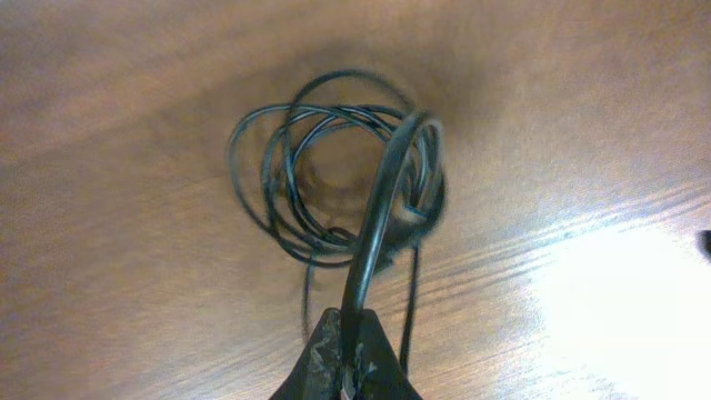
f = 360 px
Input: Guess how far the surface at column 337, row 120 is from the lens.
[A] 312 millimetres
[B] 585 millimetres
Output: [A] 312 millimetres
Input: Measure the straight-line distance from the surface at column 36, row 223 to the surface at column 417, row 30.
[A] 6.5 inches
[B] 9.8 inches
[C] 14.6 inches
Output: [C] 14.6 inches
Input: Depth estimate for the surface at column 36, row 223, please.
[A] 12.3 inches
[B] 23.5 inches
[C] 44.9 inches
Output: [A] 12.3 inches
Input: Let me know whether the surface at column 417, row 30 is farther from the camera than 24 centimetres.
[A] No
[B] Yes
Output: [B] Yes
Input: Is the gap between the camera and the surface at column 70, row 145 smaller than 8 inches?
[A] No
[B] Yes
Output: [A] No
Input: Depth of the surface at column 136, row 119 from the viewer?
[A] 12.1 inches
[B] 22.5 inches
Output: [A] 12.1 inches
